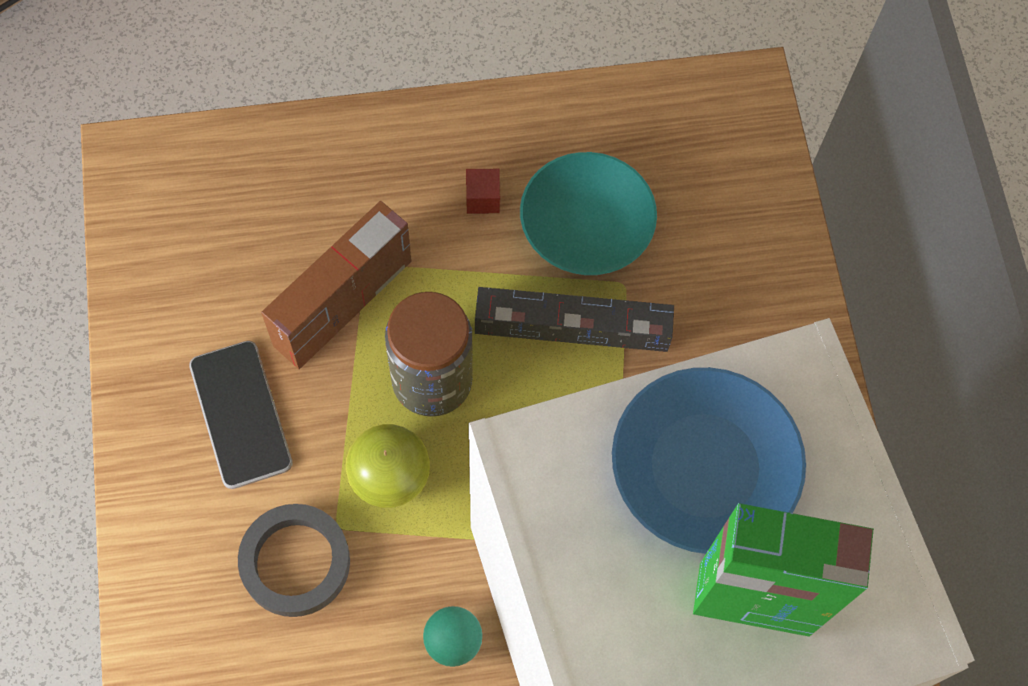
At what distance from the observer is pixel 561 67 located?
106.79 inches

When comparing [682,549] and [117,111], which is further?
[117,111]

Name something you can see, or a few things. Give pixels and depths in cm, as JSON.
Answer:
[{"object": "phone", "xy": [240, 414], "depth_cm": 148.1}, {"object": "ball", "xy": [452, 636], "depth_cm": 135.6}]

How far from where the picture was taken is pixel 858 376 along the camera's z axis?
4.993 ft

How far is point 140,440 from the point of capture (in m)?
1.477

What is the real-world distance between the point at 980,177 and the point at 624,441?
0.545 meters

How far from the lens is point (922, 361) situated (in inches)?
65.19

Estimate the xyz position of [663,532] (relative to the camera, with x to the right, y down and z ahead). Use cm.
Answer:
(11.3, 14.3, 109.3)

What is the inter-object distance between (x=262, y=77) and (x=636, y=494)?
1785 millimetres

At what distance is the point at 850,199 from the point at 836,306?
33.3cm

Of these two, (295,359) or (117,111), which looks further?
(117,111)

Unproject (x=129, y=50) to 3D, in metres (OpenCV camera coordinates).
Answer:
(-0.718, -0.547, 2.704)

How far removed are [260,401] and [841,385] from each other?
61.7 cm

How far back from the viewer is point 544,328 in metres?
1.494

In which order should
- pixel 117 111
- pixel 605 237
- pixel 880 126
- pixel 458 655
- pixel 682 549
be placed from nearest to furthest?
pixel 682 549 < pixel 458 655 < pixel 605 237 < pixel 880 126 < pixel 117 111

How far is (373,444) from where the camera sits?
1.403 meters

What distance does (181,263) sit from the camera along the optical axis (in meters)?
1.551

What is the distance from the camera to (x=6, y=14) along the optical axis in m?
2.726
